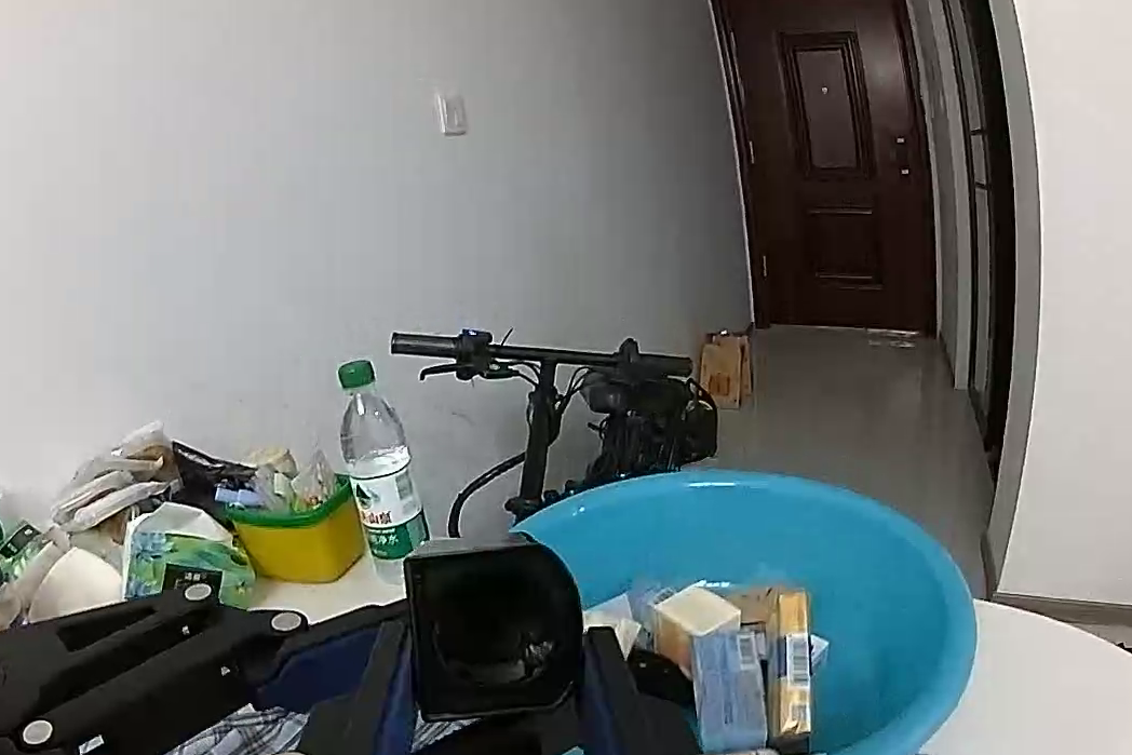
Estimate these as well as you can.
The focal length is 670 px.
Q1. Width across the black box, please. Give it in m.
A1. Roughly 0.031 m

Q2. the depth at the black box? Give it in m.
A2. Roughly 0.118 m

